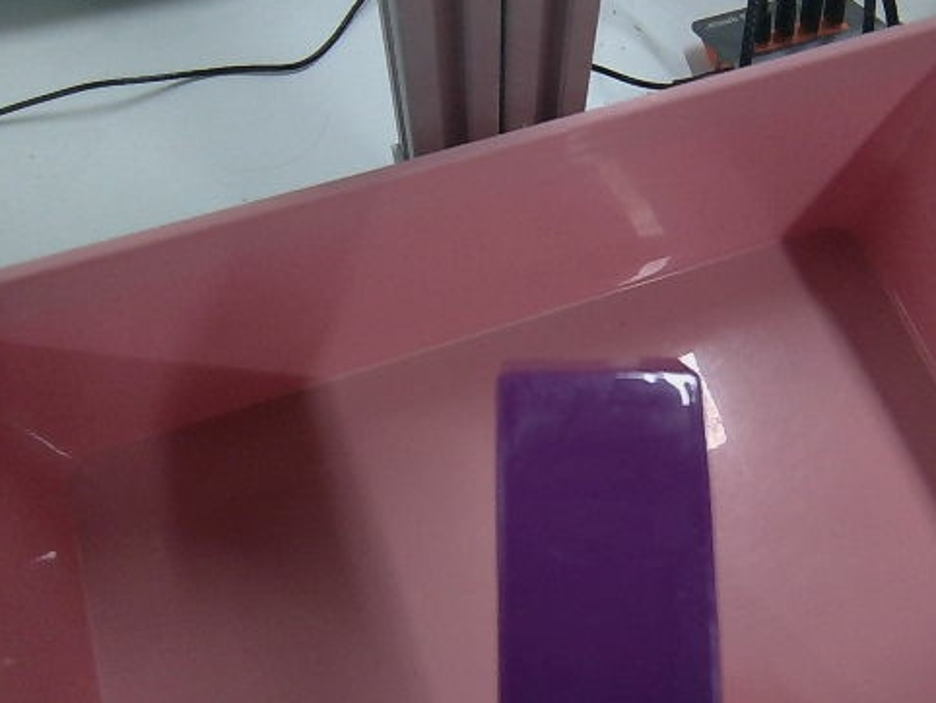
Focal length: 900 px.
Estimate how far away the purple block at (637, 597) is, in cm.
12.7
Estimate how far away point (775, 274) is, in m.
0.345
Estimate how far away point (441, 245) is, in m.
0.273
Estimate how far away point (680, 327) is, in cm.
33.5
